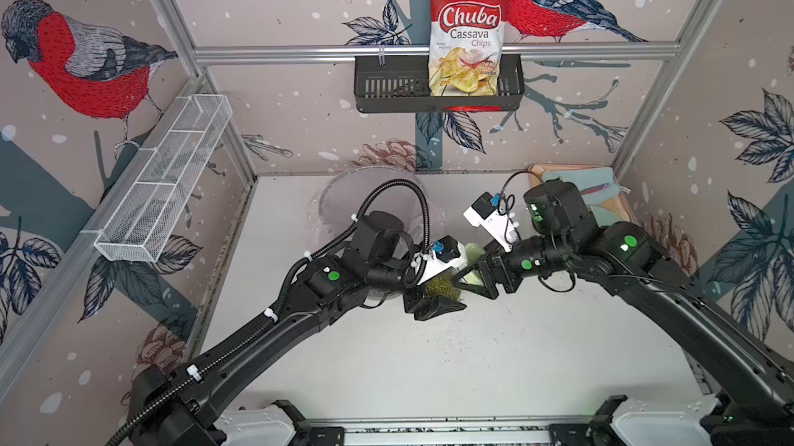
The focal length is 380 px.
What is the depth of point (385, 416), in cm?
79.5
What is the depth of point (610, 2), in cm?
89.8
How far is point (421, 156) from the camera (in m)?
1.253
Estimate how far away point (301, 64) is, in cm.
102.2
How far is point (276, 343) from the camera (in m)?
0.461
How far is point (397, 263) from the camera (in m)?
0.619
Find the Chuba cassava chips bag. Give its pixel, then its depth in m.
(466, 23), 0.859 m
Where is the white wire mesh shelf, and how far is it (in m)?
(197, 125), 0.929 m
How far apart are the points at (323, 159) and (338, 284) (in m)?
0.800
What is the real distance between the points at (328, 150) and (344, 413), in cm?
75.6
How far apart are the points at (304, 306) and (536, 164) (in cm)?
95.7
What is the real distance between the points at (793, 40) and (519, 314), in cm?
74.1
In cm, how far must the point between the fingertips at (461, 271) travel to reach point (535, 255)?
14.5
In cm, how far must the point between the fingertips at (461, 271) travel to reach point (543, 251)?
15.3
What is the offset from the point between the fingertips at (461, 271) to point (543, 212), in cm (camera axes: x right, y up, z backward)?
9.4, 10.3, 13.7
